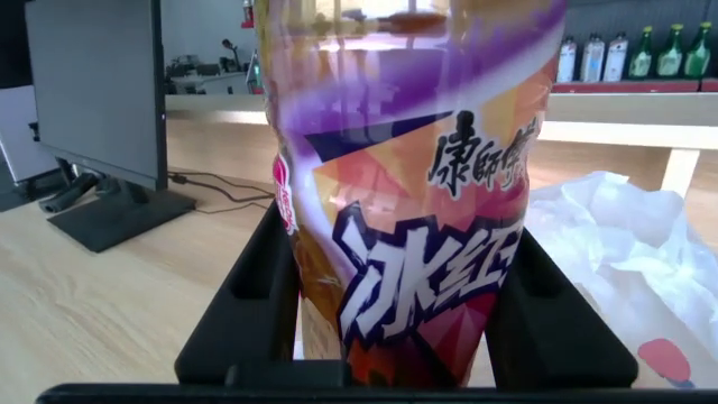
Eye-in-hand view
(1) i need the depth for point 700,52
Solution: Approximately 1.328m.
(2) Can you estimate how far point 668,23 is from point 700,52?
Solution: They're about 0.186m apart.
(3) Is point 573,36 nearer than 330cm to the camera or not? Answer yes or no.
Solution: yes
